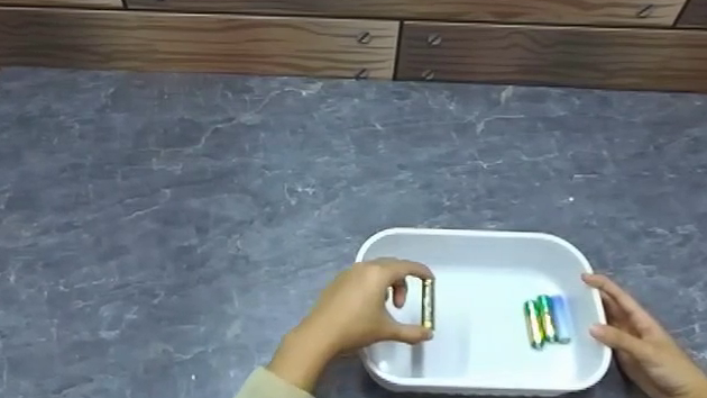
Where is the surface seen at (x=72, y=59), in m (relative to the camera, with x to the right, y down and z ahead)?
(-0.388, -0.194, 0.830)

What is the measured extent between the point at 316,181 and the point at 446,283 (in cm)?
20.6

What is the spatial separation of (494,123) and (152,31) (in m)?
0.476

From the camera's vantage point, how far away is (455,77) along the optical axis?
2.802 ft

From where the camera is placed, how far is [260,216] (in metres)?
0.728

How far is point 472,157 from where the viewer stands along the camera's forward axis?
2.585 ft

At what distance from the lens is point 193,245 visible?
707mm

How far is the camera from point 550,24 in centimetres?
78.7

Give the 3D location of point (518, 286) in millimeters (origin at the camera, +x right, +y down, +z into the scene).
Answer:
(180, 94, 675)

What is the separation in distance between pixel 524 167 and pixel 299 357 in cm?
42.4

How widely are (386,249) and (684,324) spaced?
337mm

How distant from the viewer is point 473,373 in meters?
0.631

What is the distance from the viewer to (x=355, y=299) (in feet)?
1.728

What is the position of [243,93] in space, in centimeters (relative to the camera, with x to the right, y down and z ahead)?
(-15.3, -14.7, 83.4)

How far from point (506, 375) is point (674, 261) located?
0.263 m

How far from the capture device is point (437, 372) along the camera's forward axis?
63.7 centimetres

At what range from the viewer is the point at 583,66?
0.844 m
